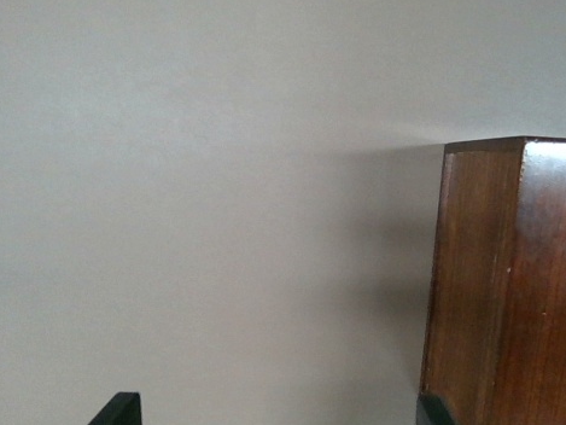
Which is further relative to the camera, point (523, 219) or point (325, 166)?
point (325, 166)

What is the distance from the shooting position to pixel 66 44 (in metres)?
0.593

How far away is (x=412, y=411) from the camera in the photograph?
628 millimetres

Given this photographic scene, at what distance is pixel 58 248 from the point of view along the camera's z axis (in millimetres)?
620

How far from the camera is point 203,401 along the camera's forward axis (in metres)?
0.636

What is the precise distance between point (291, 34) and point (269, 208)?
0.215 m

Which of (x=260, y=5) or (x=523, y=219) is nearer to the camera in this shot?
(x=523, y=219)

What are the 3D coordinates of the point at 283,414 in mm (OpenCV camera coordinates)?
(0, 282, 635)

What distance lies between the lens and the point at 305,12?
581 mm

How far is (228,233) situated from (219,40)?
238mm

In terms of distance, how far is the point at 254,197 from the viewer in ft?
1.988

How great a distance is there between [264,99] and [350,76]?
11.0 centimetres

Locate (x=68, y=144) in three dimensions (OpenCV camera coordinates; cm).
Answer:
(-26.9, -8.5, 60.6)

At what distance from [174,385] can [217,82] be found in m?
0.405

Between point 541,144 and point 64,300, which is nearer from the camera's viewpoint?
point 541,144

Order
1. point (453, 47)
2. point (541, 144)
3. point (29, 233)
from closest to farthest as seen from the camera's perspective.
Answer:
point (541, 144)
point (453, 47)
point (29, 233)

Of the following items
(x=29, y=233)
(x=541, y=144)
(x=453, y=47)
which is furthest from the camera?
(x=29, y=233)

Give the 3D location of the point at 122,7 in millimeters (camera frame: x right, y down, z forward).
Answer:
(-193, -246, 587)

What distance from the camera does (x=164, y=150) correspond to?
0.603 metres

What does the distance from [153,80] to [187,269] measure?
241mm

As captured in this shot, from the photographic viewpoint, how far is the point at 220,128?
0.599 m

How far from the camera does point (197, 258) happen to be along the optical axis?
2.022 ft

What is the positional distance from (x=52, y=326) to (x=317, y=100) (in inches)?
18.07
